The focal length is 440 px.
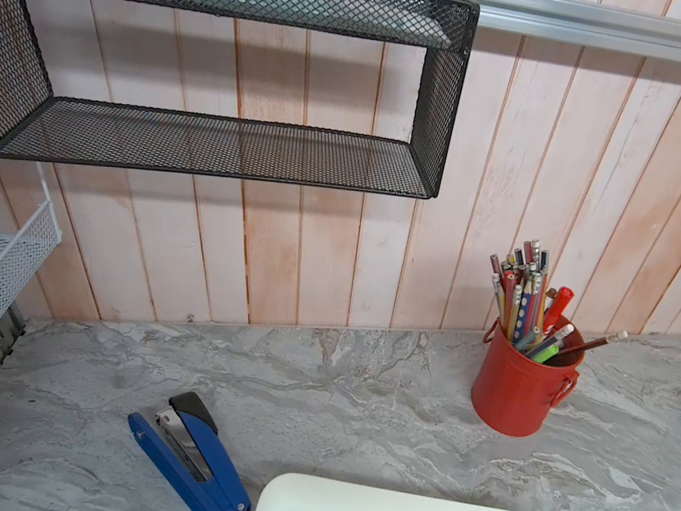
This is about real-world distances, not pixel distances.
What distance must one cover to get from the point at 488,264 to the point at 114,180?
45.5cm

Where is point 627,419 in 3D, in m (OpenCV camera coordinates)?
(0.358, 0.191, 0.496)

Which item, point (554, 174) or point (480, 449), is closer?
point (480, 449)

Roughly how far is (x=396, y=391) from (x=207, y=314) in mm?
267

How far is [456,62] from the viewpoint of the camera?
12.52 inches

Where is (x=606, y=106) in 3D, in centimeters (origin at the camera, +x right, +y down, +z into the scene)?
(30.0, -15.6, 48.4)

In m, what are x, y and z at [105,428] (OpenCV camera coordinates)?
(-0.233, 0.165, 0.453)

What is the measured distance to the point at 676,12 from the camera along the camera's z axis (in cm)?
43.7

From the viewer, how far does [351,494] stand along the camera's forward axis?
386 millimetres

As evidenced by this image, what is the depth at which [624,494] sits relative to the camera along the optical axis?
0.420 meters

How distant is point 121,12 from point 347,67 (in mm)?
202

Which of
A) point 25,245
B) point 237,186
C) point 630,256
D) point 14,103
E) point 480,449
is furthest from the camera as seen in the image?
point 630,256

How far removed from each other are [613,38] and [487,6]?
123 millimetres

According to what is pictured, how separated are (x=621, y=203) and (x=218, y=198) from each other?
50.0 cm

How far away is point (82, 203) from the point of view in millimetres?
523

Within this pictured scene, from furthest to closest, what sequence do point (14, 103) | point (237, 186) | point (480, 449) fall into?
point (237, 186)
point (480, 449)
point (14, 103)

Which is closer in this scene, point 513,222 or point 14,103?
point 14,103

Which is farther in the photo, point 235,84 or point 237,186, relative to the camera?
point 237,186

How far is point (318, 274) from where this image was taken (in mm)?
577

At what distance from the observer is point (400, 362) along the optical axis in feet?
1.795

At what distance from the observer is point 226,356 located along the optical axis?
0.537 m

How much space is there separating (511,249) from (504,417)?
21.2 cm

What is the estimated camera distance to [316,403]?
49.1 centimetres
